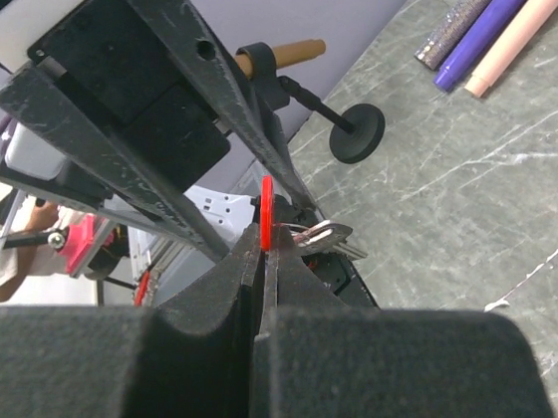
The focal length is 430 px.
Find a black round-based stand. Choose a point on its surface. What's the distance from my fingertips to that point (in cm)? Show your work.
Where the fingertips would meet: at (269, 231), depth: about 14.9 cm
Black round-based stand: at (356, 139), depth: about 72.8 cm
Forward = object depth - fingertip depth = 72.8 - 14.9 = 57.9 cm
Right of the fingertips: about 12.4 cm
Down from the fingertips: about -8.1 cm
Total distance = sqrt(forward^2 + right^2 + down^2) = sqrt(57.9^2 + 12.4^2 + (-8.1)^2) = 59.8 cm
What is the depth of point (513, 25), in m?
0.57
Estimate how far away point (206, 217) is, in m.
0.58
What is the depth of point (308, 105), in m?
0.67
